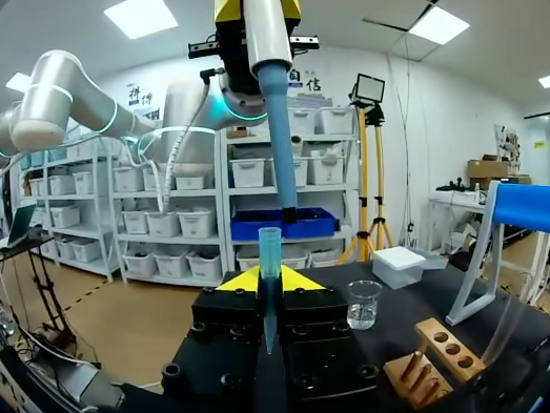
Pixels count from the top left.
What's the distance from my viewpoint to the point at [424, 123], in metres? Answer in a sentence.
The camera sees the point at [424, 123] at a depth of 2.241 metres.

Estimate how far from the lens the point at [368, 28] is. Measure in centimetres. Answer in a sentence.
Looking through the camera, the point at [368, 28] is about 166.0 centimetres away.

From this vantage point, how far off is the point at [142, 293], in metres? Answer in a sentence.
Looking through the camera, the point at [142, 293] is about 1.732 metres away.

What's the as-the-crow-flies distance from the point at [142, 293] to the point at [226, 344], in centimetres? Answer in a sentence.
The estimated distance from the point at [226, 344] to the point at [142, 293] is 222.6 centimetres.

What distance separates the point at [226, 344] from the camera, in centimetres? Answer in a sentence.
Seen from the camera, the point at [226, 344] lies at a depth of 6.8 centimetres.

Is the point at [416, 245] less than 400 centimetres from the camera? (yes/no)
Yes

